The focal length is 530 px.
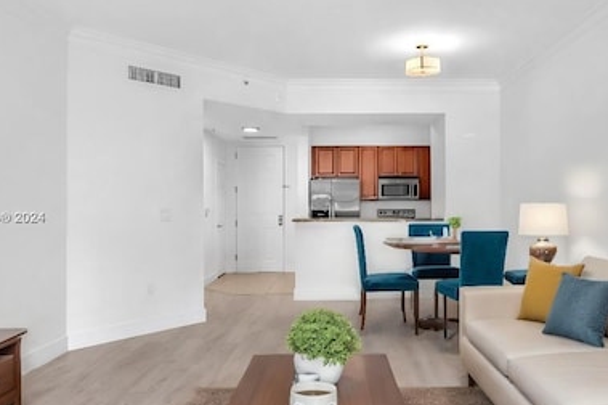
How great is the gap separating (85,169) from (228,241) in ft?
15.2

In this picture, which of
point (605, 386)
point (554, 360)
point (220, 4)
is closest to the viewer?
point (605, 386)

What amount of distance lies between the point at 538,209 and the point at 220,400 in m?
2.79

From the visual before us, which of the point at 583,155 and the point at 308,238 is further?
the point at 308,238

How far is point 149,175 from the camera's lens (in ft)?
16.9

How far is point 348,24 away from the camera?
4.39 m

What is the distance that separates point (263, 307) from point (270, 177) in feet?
11.1

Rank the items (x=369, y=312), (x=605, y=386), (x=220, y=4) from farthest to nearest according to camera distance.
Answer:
(x=369, y=312) → (x=220, y=4) → (x=605, y=386)

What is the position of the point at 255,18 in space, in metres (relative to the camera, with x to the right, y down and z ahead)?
(-0.37, -1.47, 4.31)

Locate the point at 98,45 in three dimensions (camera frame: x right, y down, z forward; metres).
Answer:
(-1.77, -1.35, 4.81)

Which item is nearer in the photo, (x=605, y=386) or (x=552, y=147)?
(x=605, y=386)

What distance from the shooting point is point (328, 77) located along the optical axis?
626 centimetres

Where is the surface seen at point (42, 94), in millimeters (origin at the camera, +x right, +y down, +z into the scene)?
(-2004, -831, 4308)

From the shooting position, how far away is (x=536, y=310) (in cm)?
307

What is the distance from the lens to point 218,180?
351 inches

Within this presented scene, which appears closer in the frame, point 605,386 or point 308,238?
point 605,386

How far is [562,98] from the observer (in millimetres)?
4490

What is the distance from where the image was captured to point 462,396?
3156 mm

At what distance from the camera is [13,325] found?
3.89 m

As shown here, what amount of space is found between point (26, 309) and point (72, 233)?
796 millimetres

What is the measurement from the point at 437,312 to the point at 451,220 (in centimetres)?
96

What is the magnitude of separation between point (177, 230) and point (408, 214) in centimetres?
438

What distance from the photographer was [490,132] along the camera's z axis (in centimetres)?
629
